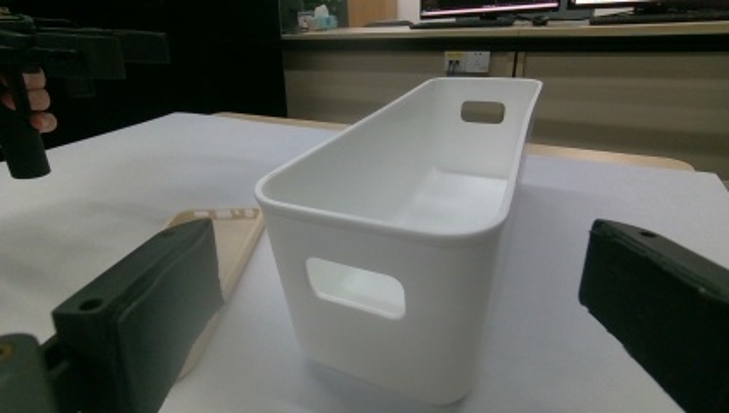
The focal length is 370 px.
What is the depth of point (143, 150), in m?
0.52
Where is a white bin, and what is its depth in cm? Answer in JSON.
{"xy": [385, 207], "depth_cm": 29.0}
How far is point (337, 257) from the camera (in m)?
0.14
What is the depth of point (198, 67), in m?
1.55
